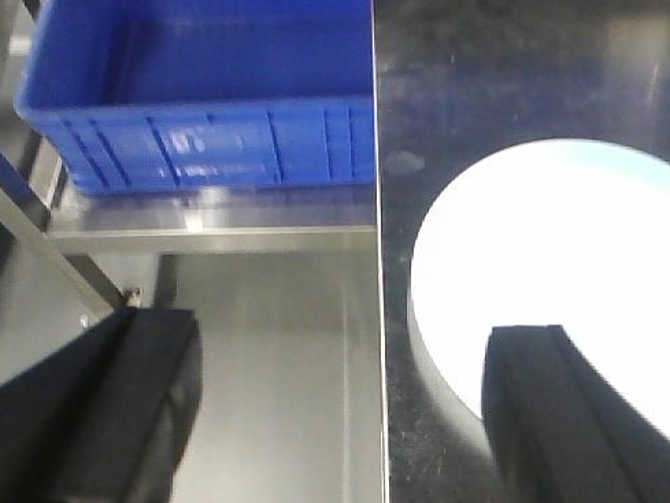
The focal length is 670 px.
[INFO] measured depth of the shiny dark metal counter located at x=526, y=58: 0.425 m
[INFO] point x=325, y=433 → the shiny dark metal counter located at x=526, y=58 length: 0.894 m
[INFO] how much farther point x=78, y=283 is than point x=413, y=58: 0.653 m
